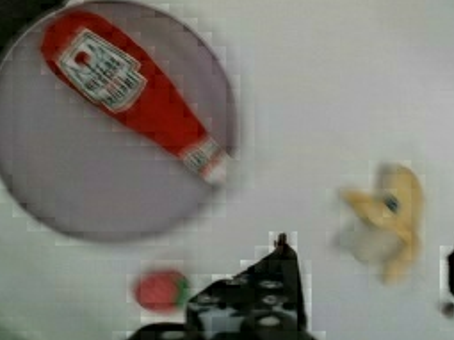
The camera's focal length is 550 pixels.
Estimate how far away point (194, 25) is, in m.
0.582
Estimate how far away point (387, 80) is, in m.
0.586
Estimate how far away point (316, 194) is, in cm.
58.0
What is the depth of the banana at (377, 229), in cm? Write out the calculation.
Real size ≈ 10.9 cm
Endpoints: (376, 269), (381, 166)
Apparent size = √((381 − 376)² + (269 − 166)²) = 103 px
Distance = focal length × real size ÷ apparent size = 550 × 10.9 ÷ 103 = 58.2 cm
